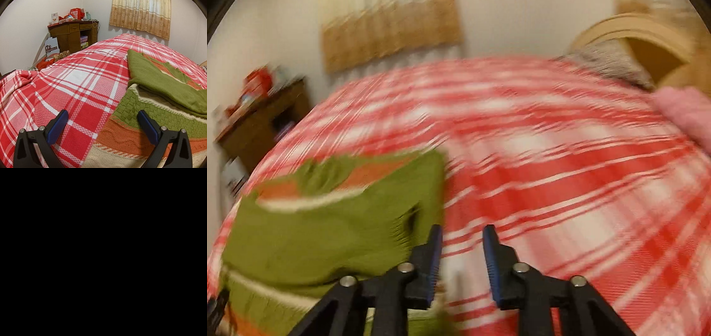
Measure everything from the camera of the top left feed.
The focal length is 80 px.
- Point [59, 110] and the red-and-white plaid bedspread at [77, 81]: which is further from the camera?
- That's the red-and-white plaid bedspread at [77, 81].
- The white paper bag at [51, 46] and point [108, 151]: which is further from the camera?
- That's the white paper bag at [51, 46].
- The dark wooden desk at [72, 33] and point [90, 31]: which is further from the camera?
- That's point [90, 31].
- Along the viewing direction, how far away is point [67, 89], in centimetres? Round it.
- About 12 centimetres from the camera.
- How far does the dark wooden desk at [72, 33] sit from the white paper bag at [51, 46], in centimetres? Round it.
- Roughly 45 centimetres.
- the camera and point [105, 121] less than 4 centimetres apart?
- Nope.
